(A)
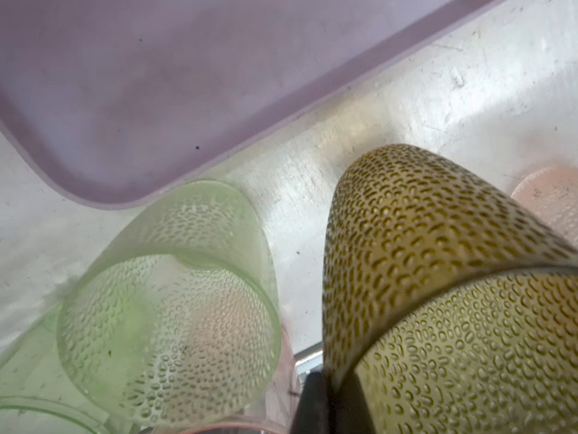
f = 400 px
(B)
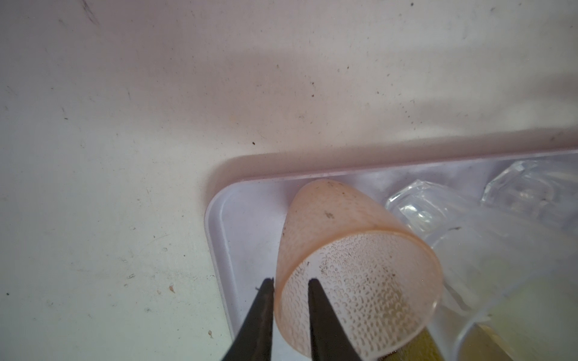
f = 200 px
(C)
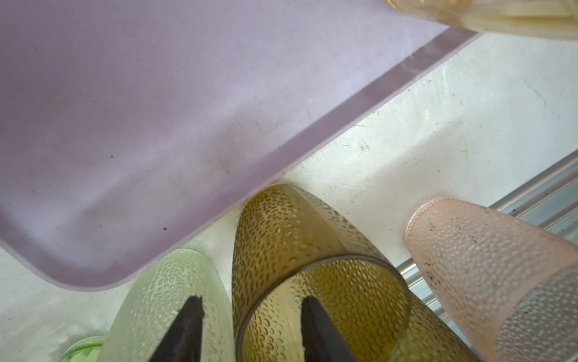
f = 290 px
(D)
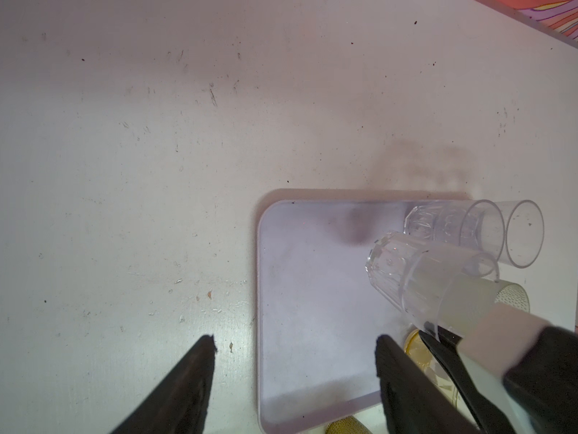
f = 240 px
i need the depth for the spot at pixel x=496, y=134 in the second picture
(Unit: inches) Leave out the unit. 5.8
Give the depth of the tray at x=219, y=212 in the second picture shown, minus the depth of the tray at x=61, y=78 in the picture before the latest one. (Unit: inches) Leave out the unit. 1.5
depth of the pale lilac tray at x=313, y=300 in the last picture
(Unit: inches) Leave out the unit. 12.1
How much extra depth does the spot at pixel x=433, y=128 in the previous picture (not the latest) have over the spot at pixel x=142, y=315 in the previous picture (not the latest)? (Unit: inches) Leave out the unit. 2.7
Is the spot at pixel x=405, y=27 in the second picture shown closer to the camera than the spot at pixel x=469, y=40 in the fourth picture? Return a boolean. true
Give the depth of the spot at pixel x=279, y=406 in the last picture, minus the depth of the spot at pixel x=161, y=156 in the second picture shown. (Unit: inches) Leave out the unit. 6.3
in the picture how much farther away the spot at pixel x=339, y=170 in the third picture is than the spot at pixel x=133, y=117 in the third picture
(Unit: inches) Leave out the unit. 2.2
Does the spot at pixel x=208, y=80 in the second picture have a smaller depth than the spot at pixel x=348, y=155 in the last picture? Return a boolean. true
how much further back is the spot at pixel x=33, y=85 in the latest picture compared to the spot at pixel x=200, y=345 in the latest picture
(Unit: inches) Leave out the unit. 4.7
